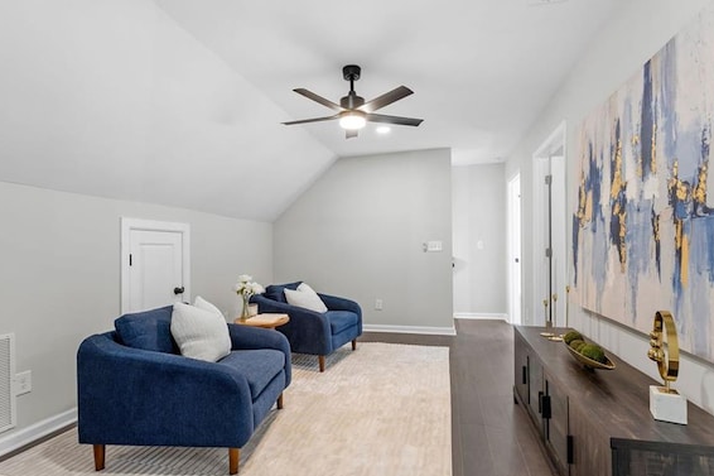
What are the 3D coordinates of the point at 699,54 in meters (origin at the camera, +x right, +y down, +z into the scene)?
(1.29, -0.69, 1.42)

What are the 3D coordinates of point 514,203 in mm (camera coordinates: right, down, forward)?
(2392, -514, 5666)

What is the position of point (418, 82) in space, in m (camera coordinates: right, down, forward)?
(0.52, -1.32, 3.19)

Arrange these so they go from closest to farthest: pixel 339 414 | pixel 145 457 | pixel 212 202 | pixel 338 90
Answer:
pixel 145 457, pixel 339 414, pixel 338 90, pixel 212 202

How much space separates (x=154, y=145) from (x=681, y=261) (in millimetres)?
3387

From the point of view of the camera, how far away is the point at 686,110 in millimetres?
1474

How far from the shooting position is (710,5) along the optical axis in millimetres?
1374

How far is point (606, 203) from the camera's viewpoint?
7.09 ft

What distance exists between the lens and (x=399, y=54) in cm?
274

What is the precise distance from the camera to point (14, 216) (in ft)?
7.69

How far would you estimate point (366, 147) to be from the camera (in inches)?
203

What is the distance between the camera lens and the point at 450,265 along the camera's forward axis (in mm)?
5190

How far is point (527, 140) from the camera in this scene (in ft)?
14.7

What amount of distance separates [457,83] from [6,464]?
4.02 m

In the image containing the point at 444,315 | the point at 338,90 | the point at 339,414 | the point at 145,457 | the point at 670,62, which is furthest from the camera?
the point at 444,315

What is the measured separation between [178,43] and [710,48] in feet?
8.97

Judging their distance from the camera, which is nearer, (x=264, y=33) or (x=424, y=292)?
(x=264, y=33)

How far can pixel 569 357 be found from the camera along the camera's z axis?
83.3 inches

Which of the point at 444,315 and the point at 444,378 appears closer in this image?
the point at 444,378

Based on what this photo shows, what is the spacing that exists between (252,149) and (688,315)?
3720mm

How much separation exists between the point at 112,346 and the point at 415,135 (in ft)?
12.6

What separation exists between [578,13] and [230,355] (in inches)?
121

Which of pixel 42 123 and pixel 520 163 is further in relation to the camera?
pixel 520 163
